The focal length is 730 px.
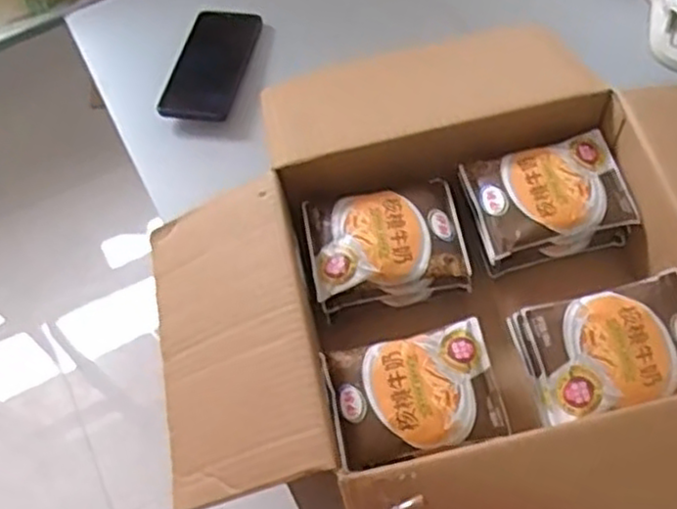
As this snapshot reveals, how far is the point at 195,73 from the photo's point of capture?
823mm

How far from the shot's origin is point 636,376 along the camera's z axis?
55.1 centimetres

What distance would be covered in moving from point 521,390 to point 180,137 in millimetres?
441

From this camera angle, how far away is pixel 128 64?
81.7 cm

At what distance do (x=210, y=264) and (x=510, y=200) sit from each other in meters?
0.263

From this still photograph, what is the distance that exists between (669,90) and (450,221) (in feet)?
0.729

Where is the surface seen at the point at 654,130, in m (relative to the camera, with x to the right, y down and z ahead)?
(0.269, -0.105, 0.624)

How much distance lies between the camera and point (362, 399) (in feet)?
1.834

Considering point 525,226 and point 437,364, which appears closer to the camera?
point 437,364

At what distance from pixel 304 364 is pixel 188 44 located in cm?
45.7

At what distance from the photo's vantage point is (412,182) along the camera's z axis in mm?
671

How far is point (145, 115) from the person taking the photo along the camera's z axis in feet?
2.571

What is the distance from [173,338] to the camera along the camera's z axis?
617mm

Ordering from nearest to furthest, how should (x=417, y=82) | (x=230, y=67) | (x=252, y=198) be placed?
(x=252, y=198) < (x=417, y=82) < (x=230, y=67)

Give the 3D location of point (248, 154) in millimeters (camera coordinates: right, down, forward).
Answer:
(-97, -108, 821)

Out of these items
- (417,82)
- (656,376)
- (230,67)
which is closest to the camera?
(656,376)

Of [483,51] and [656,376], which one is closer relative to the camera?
[656,376]

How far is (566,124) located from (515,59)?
0.084m

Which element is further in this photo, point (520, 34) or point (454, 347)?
point (520, 34)

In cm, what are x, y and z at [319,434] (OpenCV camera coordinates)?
(-1.3, 12.7, 51.0)

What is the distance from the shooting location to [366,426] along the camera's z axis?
55.0 centimetres

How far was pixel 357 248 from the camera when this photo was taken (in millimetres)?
626

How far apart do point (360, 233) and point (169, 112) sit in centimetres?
28.1
